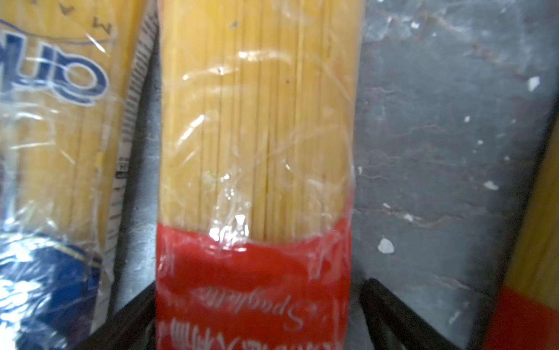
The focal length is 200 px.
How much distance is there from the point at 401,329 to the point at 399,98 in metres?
0.091

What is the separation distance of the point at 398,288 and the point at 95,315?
0.465 feet

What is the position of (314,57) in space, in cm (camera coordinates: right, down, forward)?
(1.6, -3.6, 6.5)

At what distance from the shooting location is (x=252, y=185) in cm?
6.4

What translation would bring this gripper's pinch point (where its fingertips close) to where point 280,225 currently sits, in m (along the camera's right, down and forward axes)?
(0.005, -0.035, -0.031)

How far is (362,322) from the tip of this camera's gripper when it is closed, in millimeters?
52

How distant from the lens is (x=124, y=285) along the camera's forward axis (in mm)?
102

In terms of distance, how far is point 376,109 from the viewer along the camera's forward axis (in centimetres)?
9.4

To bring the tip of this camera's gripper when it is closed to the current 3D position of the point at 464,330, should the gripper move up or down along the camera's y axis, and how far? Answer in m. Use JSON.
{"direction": "down", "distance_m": 0.020}

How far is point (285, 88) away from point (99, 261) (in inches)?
4.02

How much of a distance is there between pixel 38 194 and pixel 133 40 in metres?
0.067

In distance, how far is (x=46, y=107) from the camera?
7.1 centimetres

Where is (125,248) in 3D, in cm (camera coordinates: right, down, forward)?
(-7.3, 3.6, 10.1)

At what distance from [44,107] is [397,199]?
0.494ft

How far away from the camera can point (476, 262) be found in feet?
0.307

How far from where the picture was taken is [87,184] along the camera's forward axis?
0.078 meters

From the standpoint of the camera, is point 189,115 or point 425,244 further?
point 425,244

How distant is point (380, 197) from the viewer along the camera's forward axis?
0.095 metres

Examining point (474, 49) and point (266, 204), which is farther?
point (474, 49)

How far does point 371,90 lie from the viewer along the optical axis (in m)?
0.094

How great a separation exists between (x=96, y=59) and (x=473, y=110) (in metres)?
0.165

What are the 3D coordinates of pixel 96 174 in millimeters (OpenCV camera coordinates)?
(-69, 0, 80)

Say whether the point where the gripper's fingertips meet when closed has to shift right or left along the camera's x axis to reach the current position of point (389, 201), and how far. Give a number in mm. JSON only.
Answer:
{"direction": "right", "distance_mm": 61}

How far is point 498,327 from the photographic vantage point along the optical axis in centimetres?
8.7
